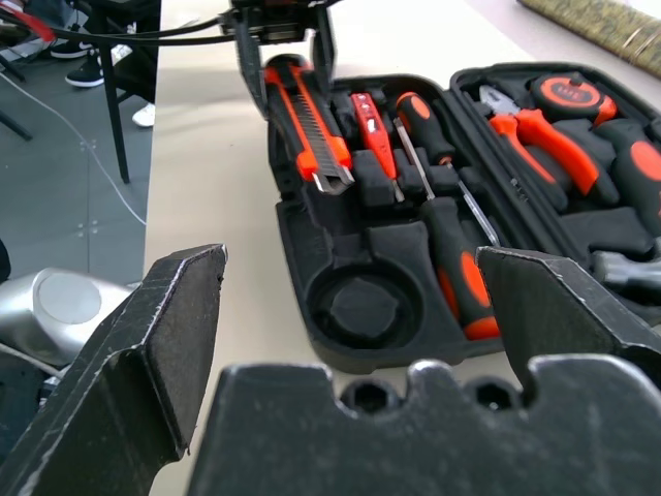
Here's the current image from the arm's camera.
<question>Find the depth of the spot at (316,224). (in meters)</question>
<answer>0.234 m</answer>
<question>Depth estimate for the spot at (389,319), please. (in meters)</question>
<answer>0.200 m</answer>
<question>Estimate the distance from the camera to the spot at (599,351). (in meters)</question>
<answer>0.061 m</answer>
<question>Roughly how far is the spot at (175,255) from the spot at (316,224) in the actual scene in meters?</question>
<answer>0.153 m</answer>
<question>Can you tell me which is farther away, the spot at (158,187) or the spot at (412,311)?</question>
<answer>The spot at (158,187)</answer>
